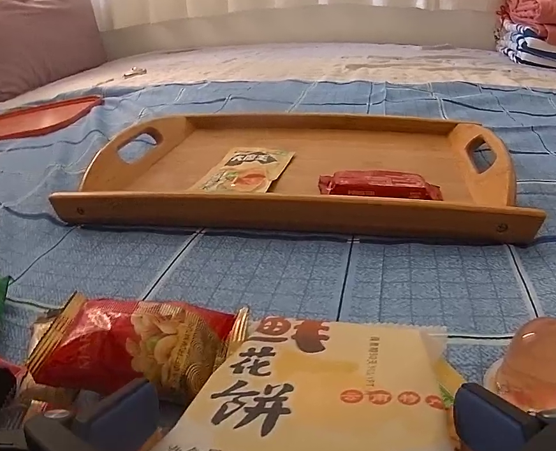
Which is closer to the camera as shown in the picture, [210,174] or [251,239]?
[251,239]

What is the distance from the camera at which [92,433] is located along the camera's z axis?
0.090 metres

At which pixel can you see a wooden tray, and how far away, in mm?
[113,201], 346 mm

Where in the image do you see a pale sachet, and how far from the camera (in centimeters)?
(244, 171), 40.0 centimeters

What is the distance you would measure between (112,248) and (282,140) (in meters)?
0.240

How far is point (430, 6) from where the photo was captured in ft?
4.801

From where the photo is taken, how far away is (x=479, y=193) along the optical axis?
347mm

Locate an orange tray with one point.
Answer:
[11, 126]

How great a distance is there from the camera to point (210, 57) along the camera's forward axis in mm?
1422

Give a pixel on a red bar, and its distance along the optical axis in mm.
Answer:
(378, 183), 342 mm

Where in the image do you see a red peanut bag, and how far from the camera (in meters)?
(132, 351), 0.177 meters

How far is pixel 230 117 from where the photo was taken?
55.1 cm

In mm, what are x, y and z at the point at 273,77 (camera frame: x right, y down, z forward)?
(-13, -311, 966)

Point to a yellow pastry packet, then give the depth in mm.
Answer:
[311,405], 141 mm

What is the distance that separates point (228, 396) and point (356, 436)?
0.148ft

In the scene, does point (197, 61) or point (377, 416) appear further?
point (197, 61)

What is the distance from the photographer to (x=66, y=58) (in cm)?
152.6

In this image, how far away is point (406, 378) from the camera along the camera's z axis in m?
0.149

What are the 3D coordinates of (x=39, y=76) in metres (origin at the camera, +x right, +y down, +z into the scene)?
(-0.805, -0.513, 1.409)

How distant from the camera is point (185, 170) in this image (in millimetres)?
438

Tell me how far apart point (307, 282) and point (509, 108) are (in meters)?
0.552

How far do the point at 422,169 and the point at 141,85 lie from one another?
75.5 centimetres

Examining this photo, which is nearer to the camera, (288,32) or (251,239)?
(251,239)
